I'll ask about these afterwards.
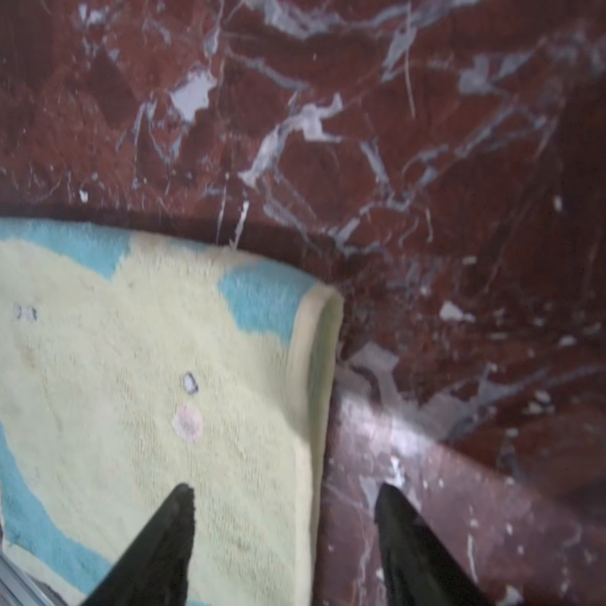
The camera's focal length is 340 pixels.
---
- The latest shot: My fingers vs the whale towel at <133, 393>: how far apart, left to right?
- 0.071 m left.
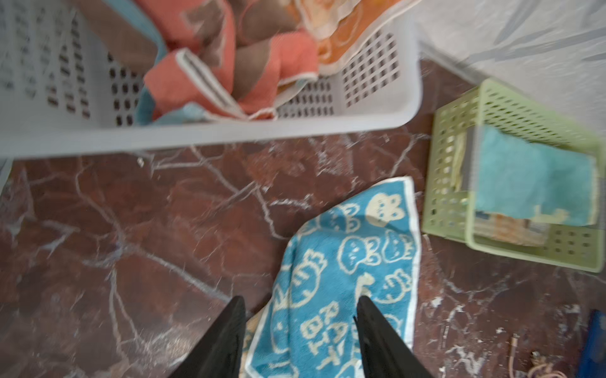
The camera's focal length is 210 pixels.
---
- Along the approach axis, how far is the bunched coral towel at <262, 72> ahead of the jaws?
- Approx. 0.189 m.
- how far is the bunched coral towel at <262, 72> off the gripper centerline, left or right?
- 0.038 m left.
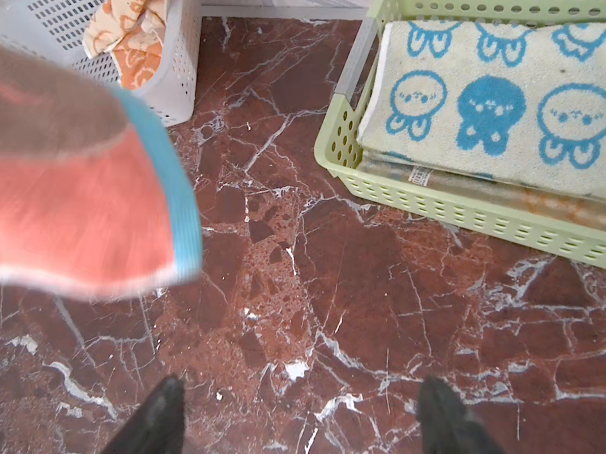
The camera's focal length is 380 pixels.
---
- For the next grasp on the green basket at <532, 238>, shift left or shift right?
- Right.
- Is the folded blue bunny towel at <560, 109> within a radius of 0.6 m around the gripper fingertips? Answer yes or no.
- Yes.
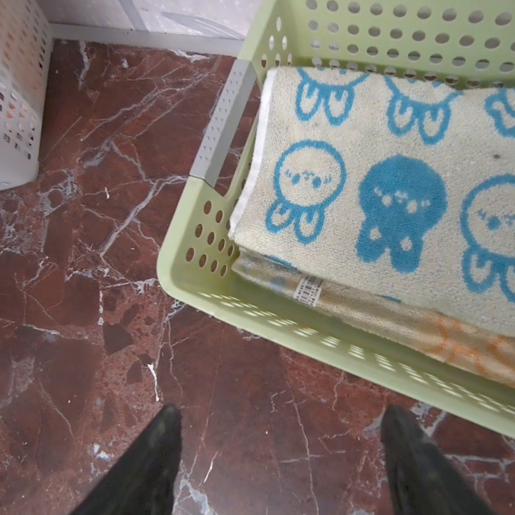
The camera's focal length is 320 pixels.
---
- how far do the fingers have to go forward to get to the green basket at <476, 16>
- Approx. 0.169 m.
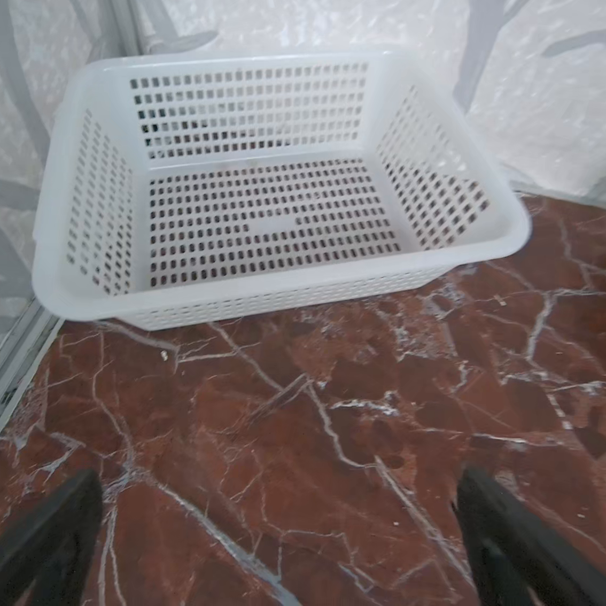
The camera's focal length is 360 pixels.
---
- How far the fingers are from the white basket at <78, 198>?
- Approx. 0.269 m.
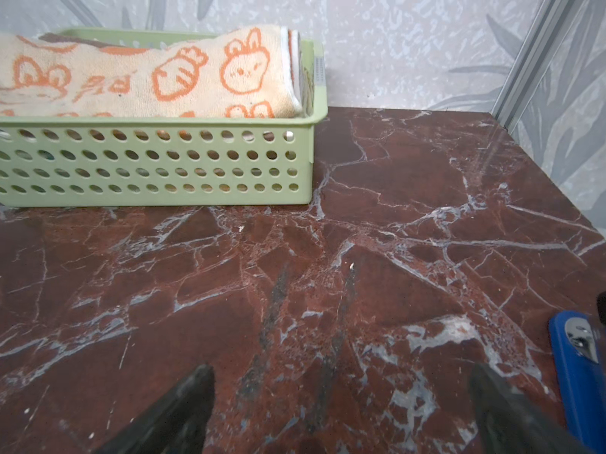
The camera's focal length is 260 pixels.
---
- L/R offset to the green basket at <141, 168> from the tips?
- 0.159 m left.
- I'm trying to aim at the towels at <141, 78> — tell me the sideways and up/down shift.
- 0.162 m left, 0.096 m up.
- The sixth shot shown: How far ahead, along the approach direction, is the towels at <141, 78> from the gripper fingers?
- Approx. 0.186 m.
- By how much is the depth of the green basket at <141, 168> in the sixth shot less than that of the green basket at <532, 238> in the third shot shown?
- 0.078 m.
